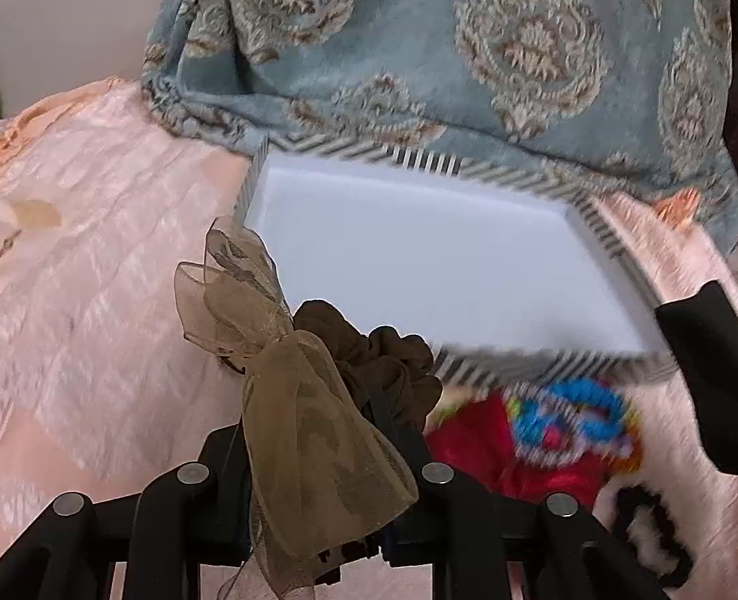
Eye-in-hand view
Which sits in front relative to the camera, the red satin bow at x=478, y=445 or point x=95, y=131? the red satin bow at x=478, y=445
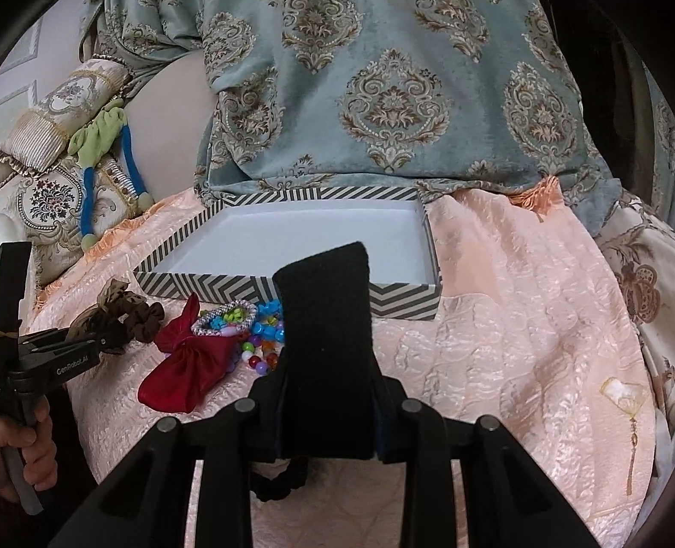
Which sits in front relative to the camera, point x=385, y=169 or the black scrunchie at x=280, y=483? the black scrunchie at x=280, y=483
